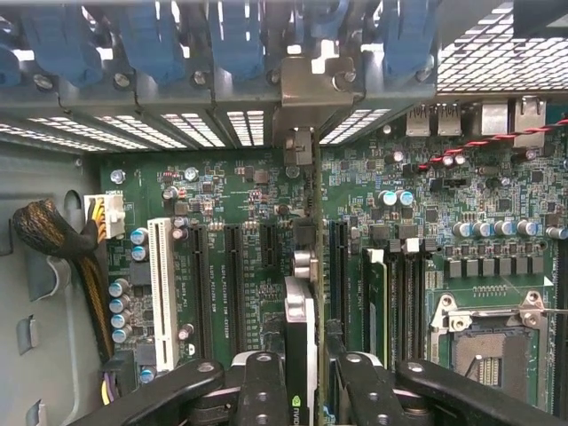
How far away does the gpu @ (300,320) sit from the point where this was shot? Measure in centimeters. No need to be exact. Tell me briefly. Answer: Measured from the camera, the gpu @ (300,320) is 13 cm away.
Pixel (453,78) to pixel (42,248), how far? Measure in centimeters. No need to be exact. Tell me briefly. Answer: Pixel (42,248) lies at a distance from pixel (453,78) of about 18 cm.
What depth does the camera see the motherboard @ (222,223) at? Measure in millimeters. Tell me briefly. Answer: The motherboard @ (222,223) appears at a camera distance of 205 mm.
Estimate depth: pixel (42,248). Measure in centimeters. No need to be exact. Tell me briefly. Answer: Pixel (42,248) has a depth from the camera of 14 cm.
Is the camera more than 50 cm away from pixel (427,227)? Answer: No.
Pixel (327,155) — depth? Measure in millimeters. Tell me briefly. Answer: The camera is separated from pixel (327,155) by 205 mm.
